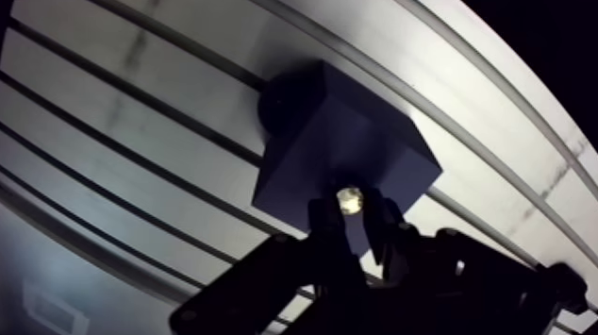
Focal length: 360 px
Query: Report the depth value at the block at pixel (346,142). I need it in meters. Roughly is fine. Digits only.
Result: 0.17
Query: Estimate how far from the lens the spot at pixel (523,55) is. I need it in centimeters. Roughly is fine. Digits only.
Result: 22
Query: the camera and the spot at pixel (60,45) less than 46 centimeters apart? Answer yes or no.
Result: Yes
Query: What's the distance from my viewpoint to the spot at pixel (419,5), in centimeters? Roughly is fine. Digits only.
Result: 21
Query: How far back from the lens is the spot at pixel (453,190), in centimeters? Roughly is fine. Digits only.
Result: 27
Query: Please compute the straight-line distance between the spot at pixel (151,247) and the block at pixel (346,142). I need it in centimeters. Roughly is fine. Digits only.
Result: 22
